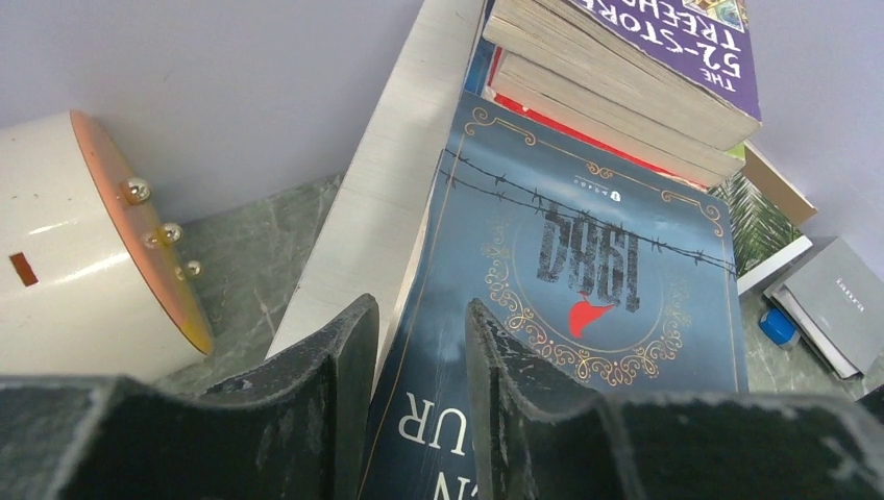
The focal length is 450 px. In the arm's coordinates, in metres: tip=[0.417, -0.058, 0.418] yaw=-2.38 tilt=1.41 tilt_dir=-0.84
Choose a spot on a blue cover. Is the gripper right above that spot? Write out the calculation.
Blue cover: pixel (587, 245)
Where the gripper would land: (420, 309)
Offset right in the image ≈ 0.070 m
Offset up in the image ≈ 0.037 m
Image right, in the arm's axes = (cos(yaw), sin(yaw)) = (cos(-2.38), sin(-2.38)) = (-0.724, -0.690)
Image up, in the arm's axes = (-sin(yaw), cos(yaw)) = (0.690, -0.724)
Move = offset right × image right + offset up × image up = 0.070 × (-0.724, -0.690) + 0.037 × (0.690, -0.724) = (-0.025, -0.075) m
Goal = tip + move = (0.417, -0.058) + (-0.025, -0.075) = (0.392, -0.133) m
Length of the move = √((-0.025)² + (-0.075)²) = 0.079 m
Lined up (within 0.02 m)? 0.079 ≥ 0.02, so no
